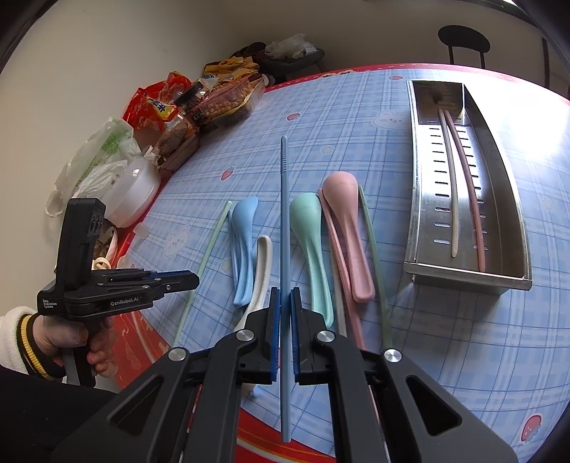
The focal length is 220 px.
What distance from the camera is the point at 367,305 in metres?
0.154

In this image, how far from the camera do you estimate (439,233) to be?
14.9 centimetres

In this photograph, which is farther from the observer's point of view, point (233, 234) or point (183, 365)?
point (233, 234)

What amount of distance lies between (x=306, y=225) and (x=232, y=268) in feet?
0.324

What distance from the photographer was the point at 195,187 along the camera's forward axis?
1.259ft

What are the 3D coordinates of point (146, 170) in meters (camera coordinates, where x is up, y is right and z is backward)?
(0.165, -0.341, -0.450)

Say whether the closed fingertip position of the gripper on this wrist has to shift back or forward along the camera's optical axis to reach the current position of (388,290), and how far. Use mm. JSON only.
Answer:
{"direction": "forward", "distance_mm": 22}

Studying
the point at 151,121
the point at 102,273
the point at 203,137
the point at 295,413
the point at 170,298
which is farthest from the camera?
the point at 151,121

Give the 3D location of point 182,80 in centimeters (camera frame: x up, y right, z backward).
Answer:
(56.6, -36.6, -58.0)

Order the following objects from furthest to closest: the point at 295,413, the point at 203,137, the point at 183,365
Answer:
1. the point at 203,137
2. the point at 295,413
3. the point at 183,365

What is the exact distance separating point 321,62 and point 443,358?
1329 mm

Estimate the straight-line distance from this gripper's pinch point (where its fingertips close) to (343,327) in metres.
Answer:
0.056

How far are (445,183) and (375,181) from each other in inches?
2.96

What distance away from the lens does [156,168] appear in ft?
1.590

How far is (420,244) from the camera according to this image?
15.4 cm

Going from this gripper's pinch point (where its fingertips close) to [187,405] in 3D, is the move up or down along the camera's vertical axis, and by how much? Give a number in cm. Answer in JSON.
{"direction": "down", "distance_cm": 2.1}

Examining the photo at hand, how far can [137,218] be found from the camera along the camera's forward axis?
46.4 centimetres

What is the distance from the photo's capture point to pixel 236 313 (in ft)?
0.668

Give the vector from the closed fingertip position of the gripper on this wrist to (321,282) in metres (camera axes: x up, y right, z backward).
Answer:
(-0.001, 0.030, -0.046)

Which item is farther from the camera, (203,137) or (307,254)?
(203,137)

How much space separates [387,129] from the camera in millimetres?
238

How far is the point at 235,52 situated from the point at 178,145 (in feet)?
2.931

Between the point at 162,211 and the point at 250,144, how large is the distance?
0.757 feet

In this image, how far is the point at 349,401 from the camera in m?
0.047

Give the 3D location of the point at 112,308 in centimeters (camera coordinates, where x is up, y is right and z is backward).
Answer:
(-5.8, -13.8, -12.9)

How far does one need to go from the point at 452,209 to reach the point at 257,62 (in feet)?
3.441

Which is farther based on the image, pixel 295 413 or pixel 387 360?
pixel 295 413
